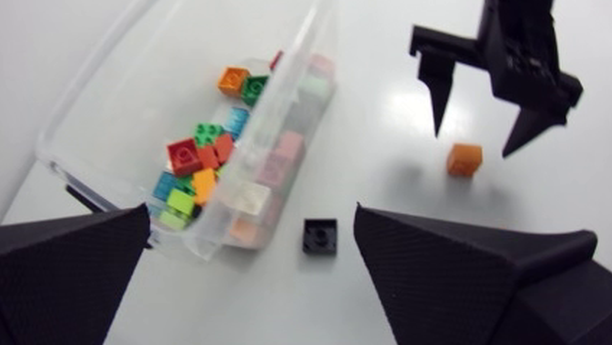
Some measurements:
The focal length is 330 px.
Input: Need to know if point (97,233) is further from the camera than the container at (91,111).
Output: nope
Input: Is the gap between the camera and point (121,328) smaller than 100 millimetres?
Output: nope
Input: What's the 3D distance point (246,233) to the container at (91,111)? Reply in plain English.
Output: The straight-line distance between point (246,233) and the container at (91,111) is 178 millimetres.
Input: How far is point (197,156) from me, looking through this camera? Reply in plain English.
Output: From the look of it, point (197,156) is 332 millimetres from the camera.
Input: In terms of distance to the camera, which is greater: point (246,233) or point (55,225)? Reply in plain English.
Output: For point (246,233) versus point (55,225), the deeper object is point (246,233).
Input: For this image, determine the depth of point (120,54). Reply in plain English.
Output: Along the camera's viewing axis, point (120,54) is 250 millimetres out.
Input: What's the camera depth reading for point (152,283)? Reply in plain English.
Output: The z-distance from the camera to point (152,283) is 326 millimetres.
